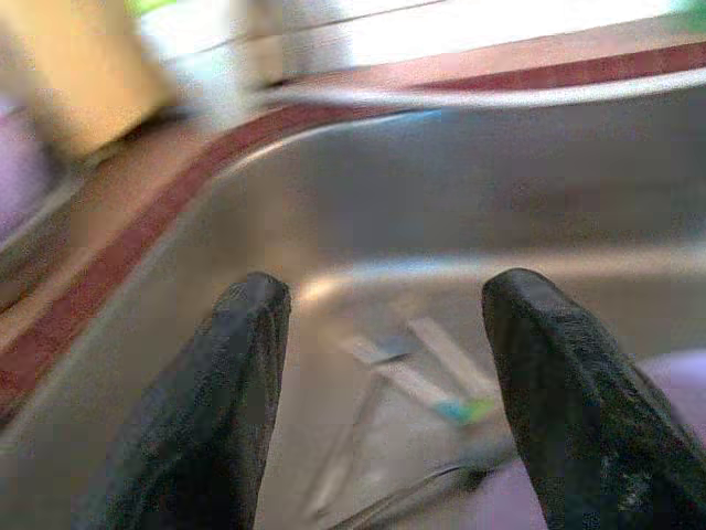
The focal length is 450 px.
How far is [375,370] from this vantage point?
320 millimetres

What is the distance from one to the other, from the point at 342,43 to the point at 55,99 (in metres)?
0.207

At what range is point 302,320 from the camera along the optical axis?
14.08 inches

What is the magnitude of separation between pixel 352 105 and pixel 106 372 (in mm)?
217

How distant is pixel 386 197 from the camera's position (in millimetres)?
325

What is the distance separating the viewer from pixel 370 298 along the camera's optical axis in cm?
36.6

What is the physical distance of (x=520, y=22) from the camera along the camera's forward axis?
0.323m

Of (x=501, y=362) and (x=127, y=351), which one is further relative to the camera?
(x=127, y=351)

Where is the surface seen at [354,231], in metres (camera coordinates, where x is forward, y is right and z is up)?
(0.348, 0.002, 0.023)

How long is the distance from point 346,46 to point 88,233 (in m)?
0.239

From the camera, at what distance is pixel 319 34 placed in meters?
0.353

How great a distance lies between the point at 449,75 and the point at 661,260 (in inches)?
7.70

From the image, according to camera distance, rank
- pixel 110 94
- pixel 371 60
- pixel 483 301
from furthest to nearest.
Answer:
pixel 371 60 > pixel 110 94 > pixel 483 301

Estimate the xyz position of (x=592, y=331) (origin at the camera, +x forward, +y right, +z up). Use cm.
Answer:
(7.0, 3.8, -1.1)

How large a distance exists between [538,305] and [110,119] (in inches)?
12.63

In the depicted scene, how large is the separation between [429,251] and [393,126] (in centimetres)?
10.5

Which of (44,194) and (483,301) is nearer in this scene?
(483,301)

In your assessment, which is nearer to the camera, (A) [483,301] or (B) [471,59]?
(A) [483,301]

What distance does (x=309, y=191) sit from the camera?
0.328m

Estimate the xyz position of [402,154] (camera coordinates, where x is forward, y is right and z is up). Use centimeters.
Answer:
(30.1, 3.4, 7.2)

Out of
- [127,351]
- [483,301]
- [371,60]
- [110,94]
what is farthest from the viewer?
[371,60]

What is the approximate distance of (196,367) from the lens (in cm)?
6.6

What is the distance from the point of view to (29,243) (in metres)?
0.204
